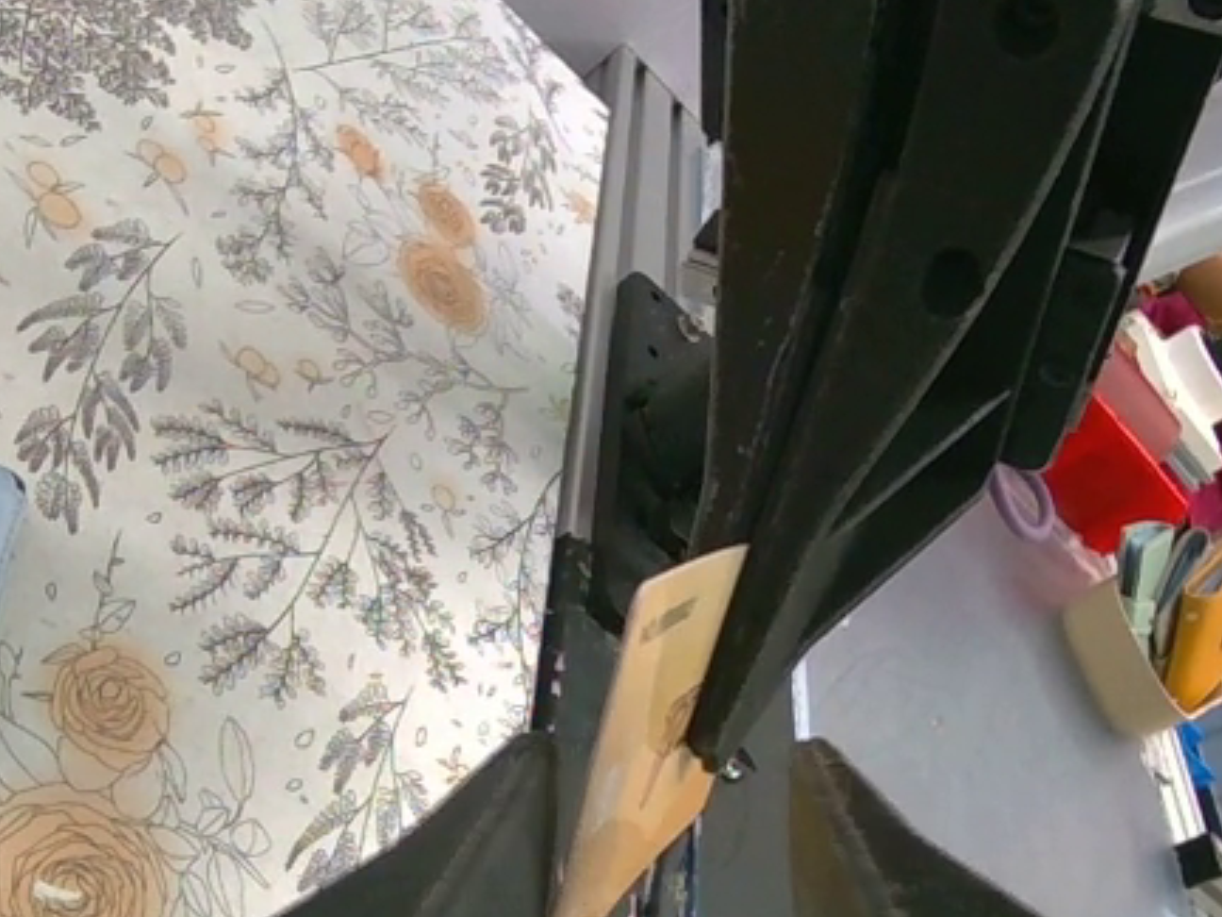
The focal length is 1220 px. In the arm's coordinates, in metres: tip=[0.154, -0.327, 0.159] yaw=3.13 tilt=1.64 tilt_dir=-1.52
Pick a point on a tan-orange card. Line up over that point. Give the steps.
Tan-orange card: at (646, 782)
Where the gripper would land: (621, 783)
Error right in the image ~ 0.011 m
Error up in the image ~ 0.009 m
Image right, in the arm's axes = (cos(yaw), sin(yaw)) = (cos(3.13), sin(3.13)) = (-1.000, 0.012)
Image up, in the arm's axes = (-sin(yaw), cos(yaw)) = (-0.012, -1.000)
Move = error right * image right + error up * image up = 0.011 * (-1.000, 0.012) + 0.009 * (-0.012, -1.000) = (-0.011, -0.009) m
New position = tip + move = (0.154, -0.327) + (-0.011, -0.009) = (0.143, -0.336) m
Distance to move = sqrt((-0.011)**2 + (-0.009)**2) = 0.014 m
Already lined up (within 0.02 m)? 0.014 < 0.02, so yes
